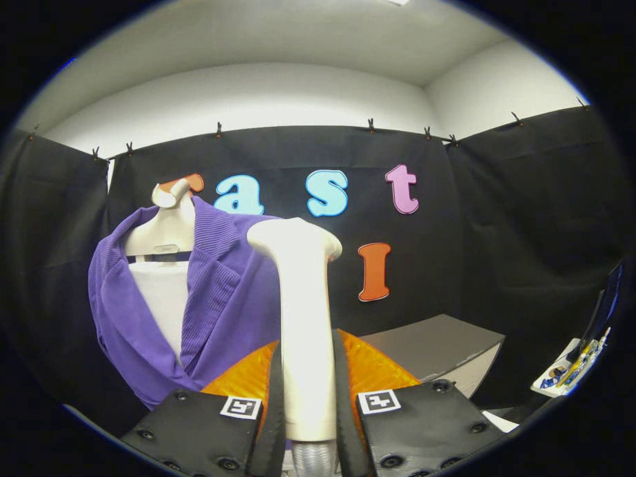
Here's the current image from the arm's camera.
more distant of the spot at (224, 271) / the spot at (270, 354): The spot at (224, 271)
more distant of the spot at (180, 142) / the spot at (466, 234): The spot at (466, 234)
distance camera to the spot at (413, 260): 107.8 centimeters
